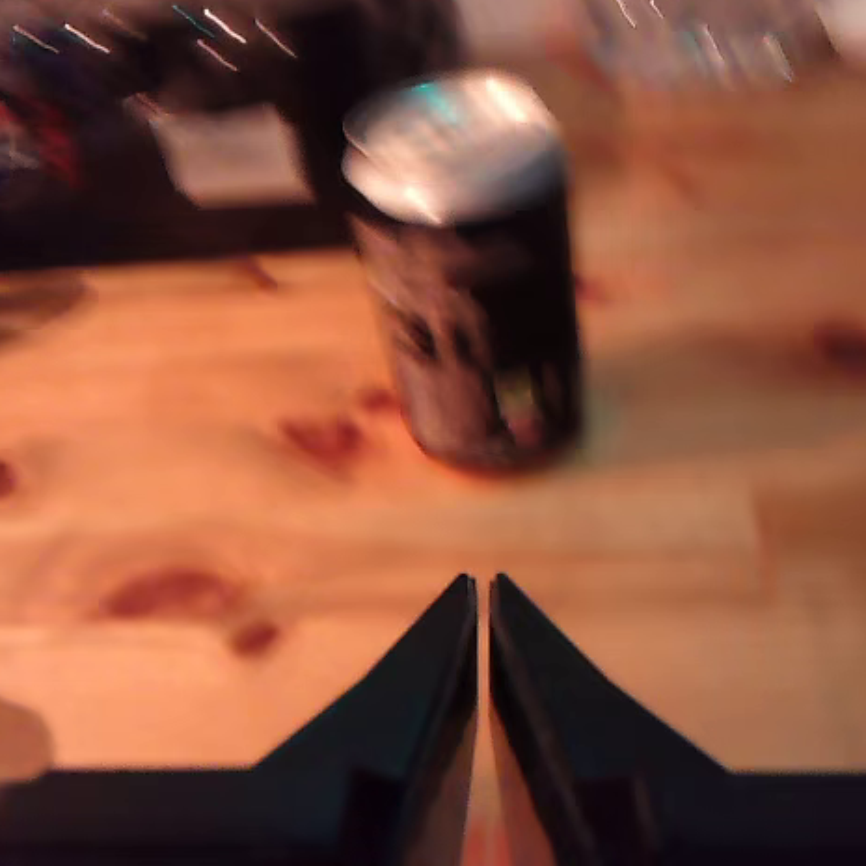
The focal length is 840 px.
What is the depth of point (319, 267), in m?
0.419
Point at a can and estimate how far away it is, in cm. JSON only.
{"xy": [453, 159], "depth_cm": 22.0}
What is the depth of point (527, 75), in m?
0.580
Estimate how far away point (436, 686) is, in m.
0.094
